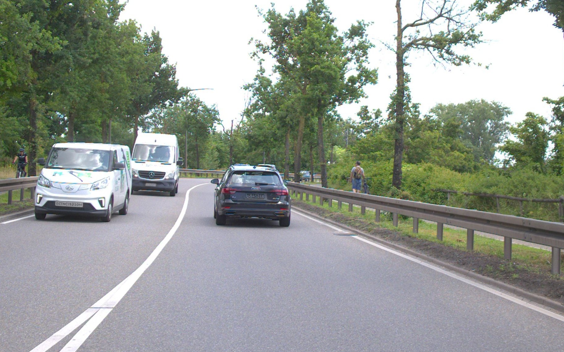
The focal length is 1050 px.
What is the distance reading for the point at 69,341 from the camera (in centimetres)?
876

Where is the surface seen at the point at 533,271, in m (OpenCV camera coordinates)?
(3.21, 1.21, 13.51)

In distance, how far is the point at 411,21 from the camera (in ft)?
89.6

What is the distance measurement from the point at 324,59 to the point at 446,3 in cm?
1025

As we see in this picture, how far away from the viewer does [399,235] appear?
67.9 ft

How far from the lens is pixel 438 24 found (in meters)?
27.6

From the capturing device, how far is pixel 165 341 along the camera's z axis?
879cm

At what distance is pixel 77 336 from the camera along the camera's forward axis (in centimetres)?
899

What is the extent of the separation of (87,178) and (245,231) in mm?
4595

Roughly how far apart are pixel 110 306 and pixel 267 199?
1319 cm

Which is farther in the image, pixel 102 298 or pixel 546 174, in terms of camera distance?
pixel 546 174

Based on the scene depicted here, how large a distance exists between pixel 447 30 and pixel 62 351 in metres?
19.3

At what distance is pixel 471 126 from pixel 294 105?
13632 mm

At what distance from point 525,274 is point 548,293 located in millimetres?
1306

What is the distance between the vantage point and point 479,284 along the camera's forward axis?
13.5 meters

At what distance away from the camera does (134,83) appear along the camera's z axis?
60.7 metres

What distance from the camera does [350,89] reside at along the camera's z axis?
3842 cm

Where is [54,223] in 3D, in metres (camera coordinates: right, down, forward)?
(-4.99, 1.04, 23.08)

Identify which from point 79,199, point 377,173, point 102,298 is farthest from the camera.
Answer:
point 377,173

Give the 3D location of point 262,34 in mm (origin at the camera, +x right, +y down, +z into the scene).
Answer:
(-926, -6576, 49426)

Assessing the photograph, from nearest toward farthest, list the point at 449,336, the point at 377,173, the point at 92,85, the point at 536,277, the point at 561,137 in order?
1. the point at 449,336
2. the point at 536,277
3. the point at 561,137
4. the point at 92,85
5. the point at 377,173

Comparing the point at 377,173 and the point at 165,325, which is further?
the point at 377,173

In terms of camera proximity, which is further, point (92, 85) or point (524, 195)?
point (92, 85)
